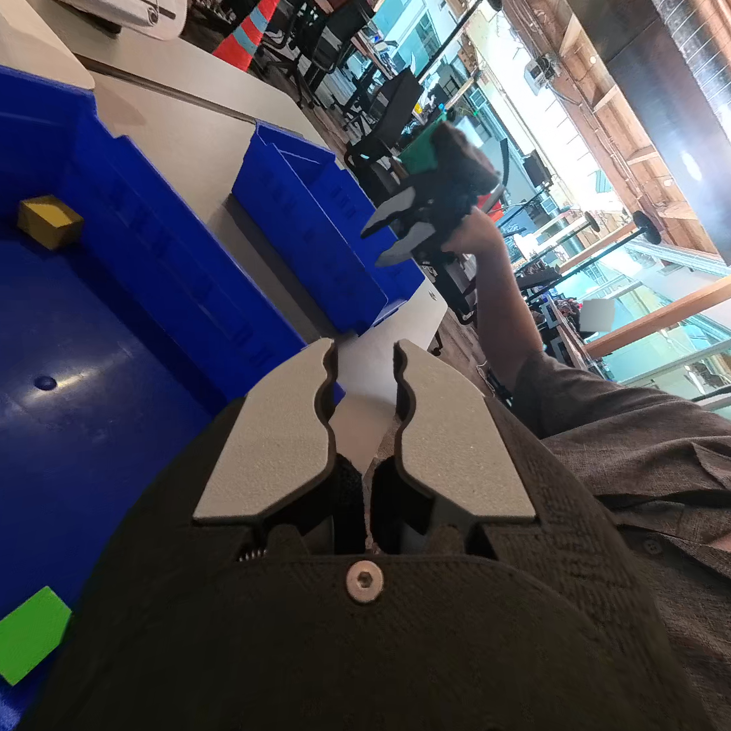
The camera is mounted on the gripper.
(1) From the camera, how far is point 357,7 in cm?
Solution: Depth: 282.6 centimeters.
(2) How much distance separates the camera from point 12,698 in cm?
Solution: I'd say 13.8 centimeters.
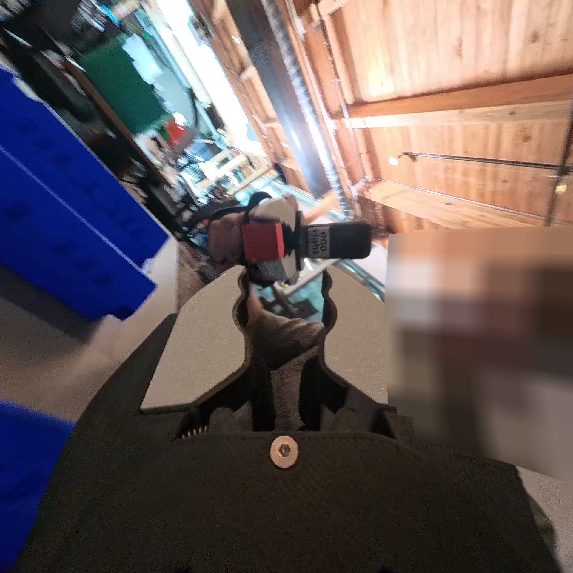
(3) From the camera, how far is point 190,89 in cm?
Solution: Depth: 154.7 centimeters.
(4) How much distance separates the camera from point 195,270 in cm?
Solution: I'd say 327.5 centimeters.
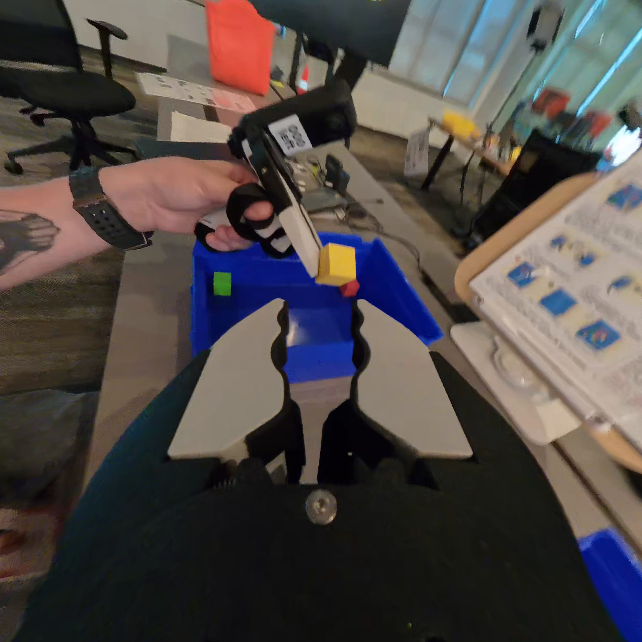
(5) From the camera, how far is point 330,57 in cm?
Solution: Depth: 283.8 centimeters.
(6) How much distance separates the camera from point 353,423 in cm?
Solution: I'd say 7.4 centimeters.
